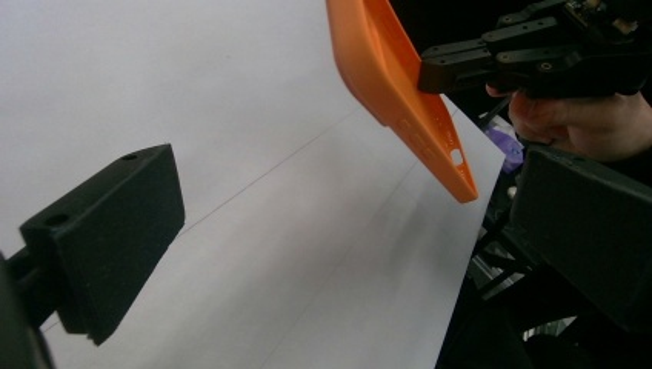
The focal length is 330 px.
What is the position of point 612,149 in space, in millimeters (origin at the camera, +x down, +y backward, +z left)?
(-23, -217, -188)

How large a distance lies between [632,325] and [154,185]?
0.331ft

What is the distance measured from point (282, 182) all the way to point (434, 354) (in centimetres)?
18.5

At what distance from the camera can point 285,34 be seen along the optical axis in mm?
382

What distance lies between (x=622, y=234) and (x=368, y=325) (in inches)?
8.25

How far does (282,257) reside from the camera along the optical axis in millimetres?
238

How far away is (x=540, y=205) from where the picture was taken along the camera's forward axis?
0.080 meters

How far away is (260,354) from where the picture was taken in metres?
0.199

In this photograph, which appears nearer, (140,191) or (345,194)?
(140,191)

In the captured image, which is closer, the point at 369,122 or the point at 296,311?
the point at 296,311

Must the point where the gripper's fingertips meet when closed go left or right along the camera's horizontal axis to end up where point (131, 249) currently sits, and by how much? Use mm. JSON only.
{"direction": "left", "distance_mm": 45}

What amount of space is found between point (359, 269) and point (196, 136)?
164 mm

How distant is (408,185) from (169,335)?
264mm

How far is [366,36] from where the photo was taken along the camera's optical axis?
104 millimetres

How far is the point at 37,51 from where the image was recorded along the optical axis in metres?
0.220

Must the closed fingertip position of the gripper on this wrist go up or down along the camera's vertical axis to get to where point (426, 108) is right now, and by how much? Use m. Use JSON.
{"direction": "up", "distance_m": 0.046}

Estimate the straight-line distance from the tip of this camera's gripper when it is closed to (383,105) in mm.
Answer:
29

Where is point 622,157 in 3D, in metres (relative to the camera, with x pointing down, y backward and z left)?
(-0.018, -0.221, -0.198)

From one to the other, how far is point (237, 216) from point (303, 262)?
5.8 centimetres

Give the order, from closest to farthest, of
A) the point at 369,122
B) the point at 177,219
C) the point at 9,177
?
the point at 177,219 → the point at 9,177 → the point at 369,122

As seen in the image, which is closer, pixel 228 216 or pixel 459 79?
pixel 459 79

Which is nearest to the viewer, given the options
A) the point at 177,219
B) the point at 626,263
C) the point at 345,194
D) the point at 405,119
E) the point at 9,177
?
the point at 626,263

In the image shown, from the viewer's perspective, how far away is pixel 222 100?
0.283 meters

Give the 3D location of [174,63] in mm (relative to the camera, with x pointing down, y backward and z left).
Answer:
(-101, -276, 126)

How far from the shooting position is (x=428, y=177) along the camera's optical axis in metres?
0.389

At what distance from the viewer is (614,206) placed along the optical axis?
6.3cm

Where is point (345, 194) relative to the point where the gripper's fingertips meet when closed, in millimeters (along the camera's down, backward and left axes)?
(13, -196, -13)
